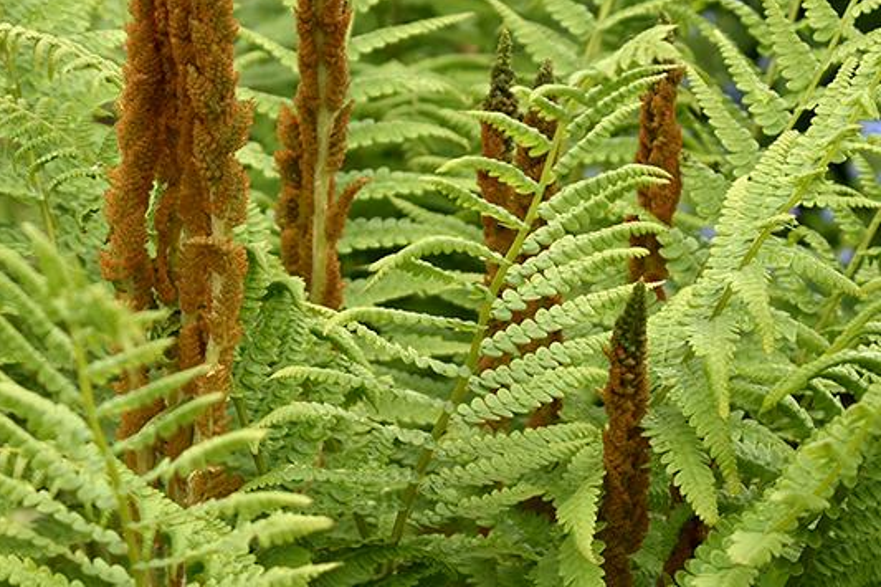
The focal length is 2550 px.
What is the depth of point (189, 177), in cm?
106.5
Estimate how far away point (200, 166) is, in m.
1.055
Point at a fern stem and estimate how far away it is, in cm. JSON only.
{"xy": [478, 338], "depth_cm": 108.4}
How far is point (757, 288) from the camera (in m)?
1.052
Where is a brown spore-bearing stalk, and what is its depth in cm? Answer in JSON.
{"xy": [180, 151], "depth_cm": 105.9}
